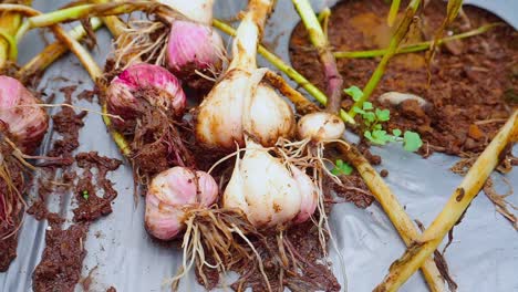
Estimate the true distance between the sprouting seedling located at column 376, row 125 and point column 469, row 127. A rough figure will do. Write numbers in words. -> Six centimetres.
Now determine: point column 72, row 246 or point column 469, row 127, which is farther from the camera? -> Point column 469, row 127.
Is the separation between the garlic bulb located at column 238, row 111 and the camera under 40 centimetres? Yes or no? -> No.
